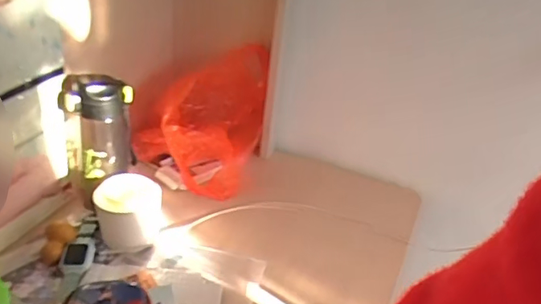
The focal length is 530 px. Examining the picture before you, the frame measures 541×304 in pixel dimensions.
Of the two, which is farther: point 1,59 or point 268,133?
point 268,133

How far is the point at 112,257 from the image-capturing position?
0.754m

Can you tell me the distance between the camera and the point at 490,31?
666 millimetres

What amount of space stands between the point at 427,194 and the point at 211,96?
0.442m

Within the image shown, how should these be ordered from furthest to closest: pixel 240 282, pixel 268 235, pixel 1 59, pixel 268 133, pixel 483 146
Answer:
1. pixel 268 133
2. pixel 483 146
3. pixel 268 235
4. pixel 240 282
5. pixel 1 59

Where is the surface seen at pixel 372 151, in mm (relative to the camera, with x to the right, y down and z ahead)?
(202, -1, 1054)

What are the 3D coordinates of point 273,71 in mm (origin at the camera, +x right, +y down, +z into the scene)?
(5, -133, 876)

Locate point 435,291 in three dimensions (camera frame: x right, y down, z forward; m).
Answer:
(0.078, 0.066, 0.251)

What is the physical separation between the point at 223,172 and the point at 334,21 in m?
0.343

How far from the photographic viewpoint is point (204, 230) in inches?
32.57

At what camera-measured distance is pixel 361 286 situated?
0.758 meters

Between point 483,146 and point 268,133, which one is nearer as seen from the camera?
point 483,146

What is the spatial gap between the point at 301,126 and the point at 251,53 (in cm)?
17.9

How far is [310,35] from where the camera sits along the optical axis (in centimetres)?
70.0

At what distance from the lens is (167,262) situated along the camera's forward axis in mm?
762

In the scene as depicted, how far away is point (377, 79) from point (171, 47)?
0.528 meters

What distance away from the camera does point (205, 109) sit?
40.25 inches

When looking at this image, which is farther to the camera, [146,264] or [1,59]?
[146,264]

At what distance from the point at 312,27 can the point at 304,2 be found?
0.253ft

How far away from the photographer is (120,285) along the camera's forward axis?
634mm

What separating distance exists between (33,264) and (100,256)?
92 mm

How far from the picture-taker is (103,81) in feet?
2.526

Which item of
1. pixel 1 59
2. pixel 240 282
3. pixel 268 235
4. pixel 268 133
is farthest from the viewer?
pixel 268 133
